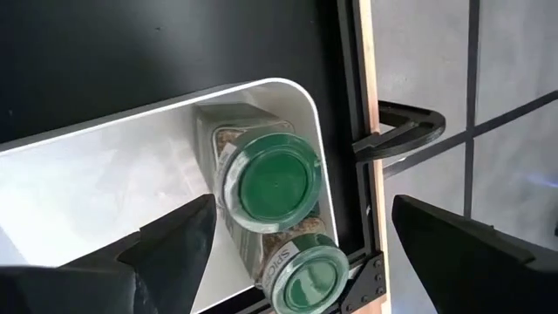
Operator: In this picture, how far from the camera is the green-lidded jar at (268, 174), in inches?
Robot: It's roughly 4.5 in from the lens.
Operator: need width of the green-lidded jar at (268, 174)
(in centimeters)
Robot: I'd put it at 4.5 cm.
